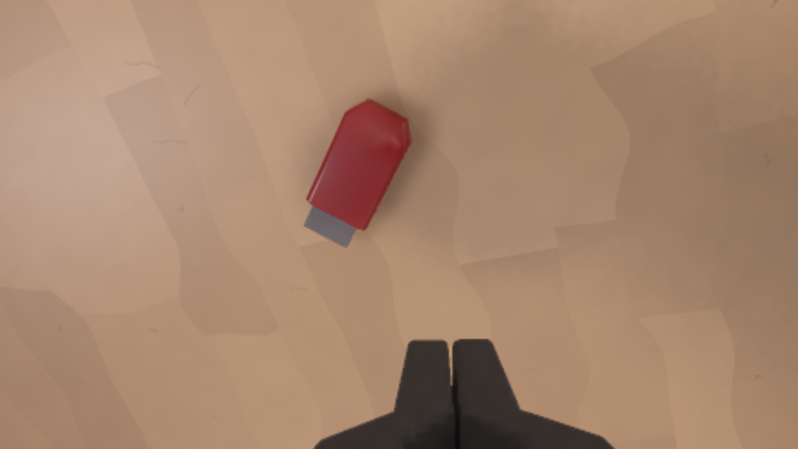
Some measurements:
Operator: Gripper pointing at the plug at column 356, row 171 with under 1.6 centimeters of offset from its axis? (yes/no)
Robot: no
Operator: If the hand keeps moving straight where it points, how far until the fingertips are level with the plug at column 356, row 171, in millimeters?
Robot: approximately 89 millimeters
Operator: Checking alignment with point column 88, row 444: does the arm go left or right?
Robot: left
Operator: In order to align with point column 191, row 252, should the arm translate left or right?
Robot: left
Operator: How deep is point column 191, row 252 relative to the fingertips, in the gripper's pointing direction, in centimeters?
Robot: approximately 11.4 centimeters
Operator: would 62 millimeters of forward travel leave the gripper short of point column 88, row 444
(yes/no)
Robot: yes
